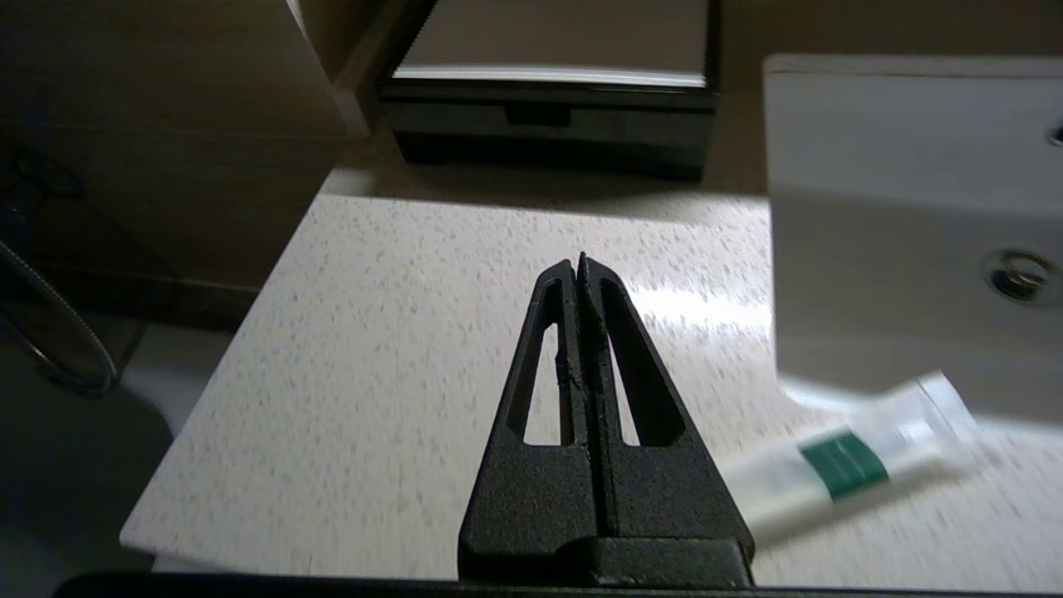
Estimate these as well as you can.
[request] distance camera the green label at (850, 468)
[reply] approximately 235 millimetres
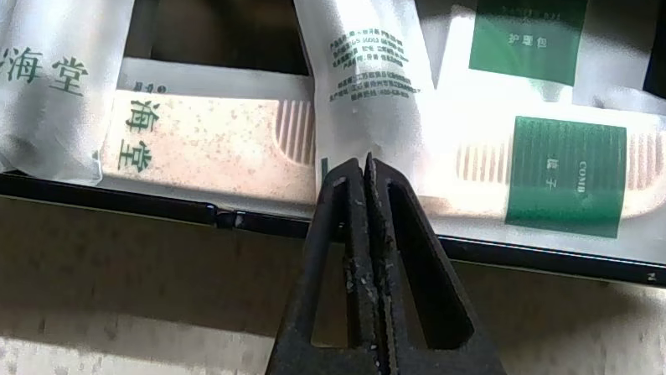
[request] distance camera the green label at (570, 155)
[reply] approximately 139 millimetres
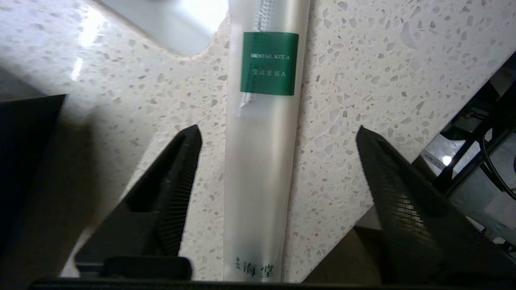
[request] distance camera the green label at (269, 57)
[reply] approximately 122 millimetres
